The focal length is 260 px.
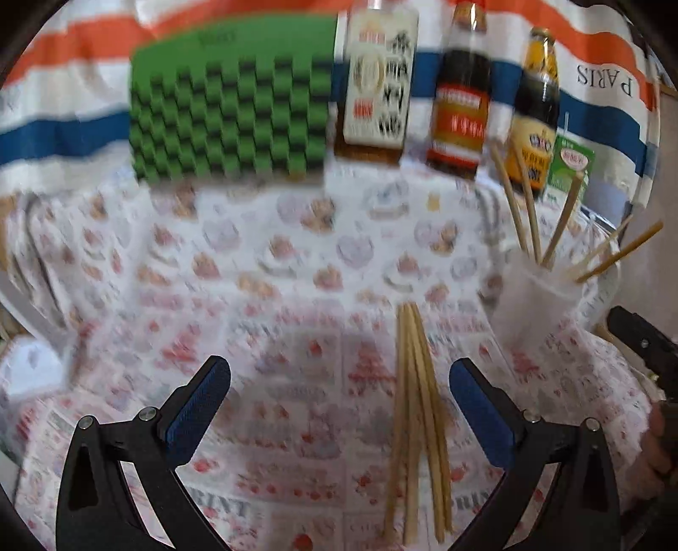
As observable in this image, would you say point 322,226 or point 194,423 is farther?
point 322,226

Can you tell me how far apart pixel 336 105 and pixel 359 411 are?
0.870 ft

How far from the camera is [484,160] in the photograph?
0.971 feet

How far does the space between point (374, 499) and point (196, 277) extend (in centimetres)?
26.4

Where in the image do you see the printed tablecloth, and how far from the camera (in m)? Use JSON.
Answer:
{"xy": [263, 271], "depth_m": 0.259}

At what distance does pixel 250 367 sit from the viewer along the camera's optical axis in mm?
202

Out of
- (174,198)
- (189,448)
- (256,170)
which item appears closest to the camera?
(189,448)

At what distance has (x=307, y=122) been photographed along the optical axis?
0.532 ft

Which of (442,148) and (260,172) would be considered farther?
(442,148)

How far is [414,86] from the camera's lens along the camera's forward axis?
0.690 ft

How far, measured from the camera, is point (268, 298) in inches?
10.94

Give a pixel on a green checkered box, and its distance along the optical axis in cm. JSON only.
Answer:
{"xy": [231, 106], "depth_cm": 14.7}

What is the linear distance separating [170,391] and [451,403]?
23.2 cm

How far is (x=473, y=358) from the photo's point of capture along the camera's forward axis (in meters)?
0.23

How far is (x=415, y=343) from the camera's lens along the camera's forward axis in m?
0.24

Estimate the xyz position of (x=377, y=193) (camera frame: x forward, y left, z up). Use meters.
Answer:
(0.220, -0.035, 0.080)

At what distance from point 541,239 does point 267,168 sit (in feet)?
1.04

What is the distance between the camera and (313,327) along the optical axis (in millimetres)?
251

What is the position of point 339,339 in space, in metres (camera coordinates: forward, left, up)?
(0.240, -0.002, -0.053)
